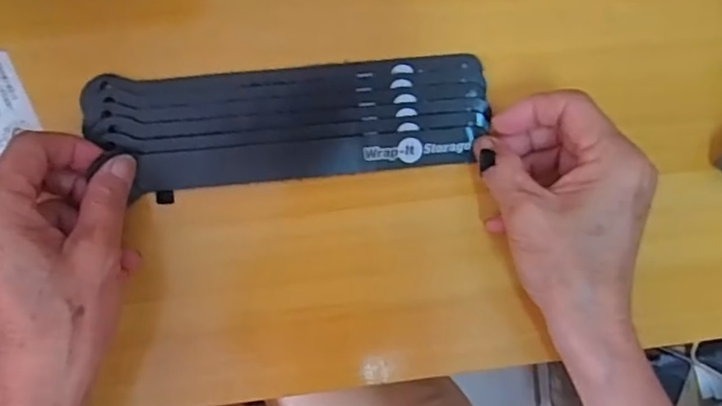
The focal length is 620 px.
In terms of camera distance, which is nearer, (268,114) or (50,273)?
(50,273)

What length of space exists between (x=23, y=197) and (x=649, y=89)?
315mm

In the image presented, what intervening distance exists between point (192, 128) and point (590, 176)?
0.628 feet

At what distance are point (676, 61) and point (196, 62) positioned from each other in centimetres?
25.9

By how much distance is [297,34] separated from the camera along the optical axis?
1.044 ft

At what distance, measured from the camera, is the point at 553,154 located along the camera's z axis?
1.033 ft

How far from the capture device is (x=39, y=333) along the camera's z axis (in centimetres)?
24.4

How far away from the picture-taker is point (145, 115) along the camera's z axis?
310 millimetres

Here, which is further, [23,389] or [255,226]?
[255,226]

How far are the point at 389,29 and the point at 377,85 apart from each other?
3.0 cm

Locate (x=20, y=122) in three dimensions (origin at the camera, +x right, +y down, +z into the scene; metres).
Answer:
(-0.168, -0.040, 0.308)

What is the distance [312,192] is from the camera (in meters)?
0.320

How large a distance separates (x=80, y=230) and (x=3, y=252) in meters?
0.034

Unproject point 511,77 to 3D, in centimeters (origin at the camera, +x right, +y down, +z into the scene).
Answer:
(8.0, -6.6, 32.6)

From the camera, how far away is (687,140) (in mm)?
344

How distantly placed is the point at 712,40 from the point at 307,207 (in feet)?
0.793

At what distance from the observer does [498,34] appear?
1.067ft

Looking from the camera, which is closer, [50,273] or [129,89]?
[50,273]

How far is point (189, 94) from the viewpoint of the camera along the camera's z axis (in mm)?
314

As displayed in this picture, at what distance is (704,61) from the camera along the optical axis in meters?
0.339

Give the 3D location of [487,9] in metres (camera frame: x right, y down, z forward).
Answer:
(0.066, -0.102, 0.325)
